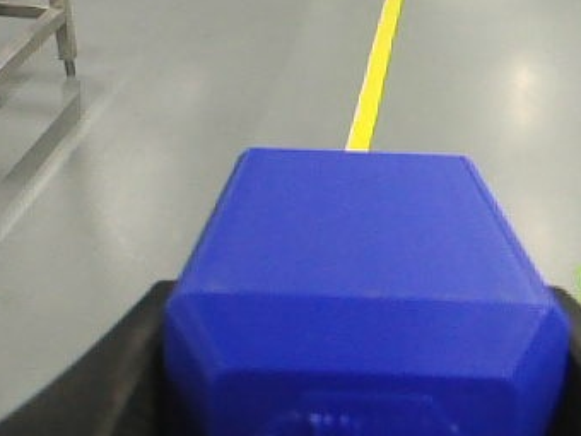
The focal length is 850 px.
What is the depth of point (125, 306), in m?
1.537
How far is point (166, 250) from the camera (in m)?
1.677
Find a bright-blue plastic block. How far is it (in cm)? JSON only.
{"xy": [361, 315], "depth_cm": 9.5}
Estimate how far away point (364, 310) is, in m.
0.095
